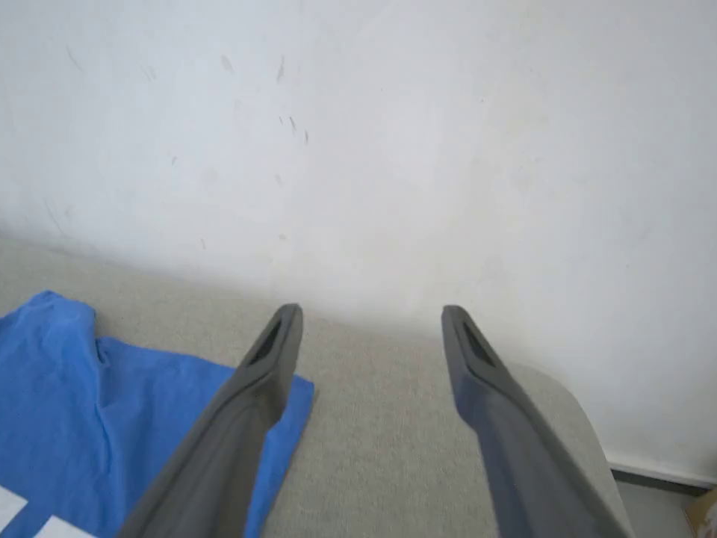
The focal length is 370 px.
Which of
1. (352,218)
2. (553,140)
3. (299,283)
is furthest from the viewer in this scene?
(299,283)

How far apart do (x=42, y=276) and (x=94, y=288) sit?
2.58 inches

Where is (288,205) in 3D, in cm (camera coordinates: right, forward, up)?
(-9.8, 52.1, 9.0)

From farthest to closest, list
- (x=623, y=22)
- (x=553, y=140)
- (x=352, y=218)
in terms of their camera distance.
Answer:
(x=352, y=218), (x=553, y=140), (x=623, y=22)

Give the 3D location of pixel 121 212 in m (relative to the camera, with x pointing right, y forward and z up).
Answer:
(-0.377, 0.592, 0.090)

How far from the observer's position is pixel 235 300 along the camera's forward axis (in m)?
0.464

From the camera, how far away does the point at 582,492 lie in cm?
5.5

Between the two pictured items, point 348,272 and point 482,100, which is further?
point 348,272

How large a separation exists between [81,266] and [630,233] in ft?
2.263

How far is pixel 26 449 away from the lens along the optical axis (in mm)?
282

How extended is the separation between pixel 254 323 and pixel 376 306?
0.221 m

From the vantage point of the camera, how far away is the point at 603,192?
0.420m

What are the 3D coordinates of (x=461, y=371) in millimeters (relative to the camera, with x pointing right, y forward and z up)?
(24, 85, -24)

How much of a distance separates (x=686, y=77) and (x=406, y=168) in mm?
298

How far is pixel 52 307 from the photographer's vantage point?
402mm

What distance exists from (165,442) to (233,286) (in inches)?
13.75

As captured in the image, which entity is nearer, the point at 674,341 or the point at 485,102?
the point at 485,102

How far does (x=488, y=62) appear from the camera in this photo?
371 millimetres

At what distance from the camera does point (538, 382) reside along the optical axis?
1.478ft

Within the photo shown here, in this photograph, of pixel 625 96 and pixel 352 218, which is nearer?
pixel 625 96

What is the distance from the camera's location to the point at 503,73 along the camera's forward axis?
37.4cm

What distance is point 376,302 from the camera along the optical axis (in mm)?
590

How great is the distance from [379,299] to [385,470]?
29.6 centimetres
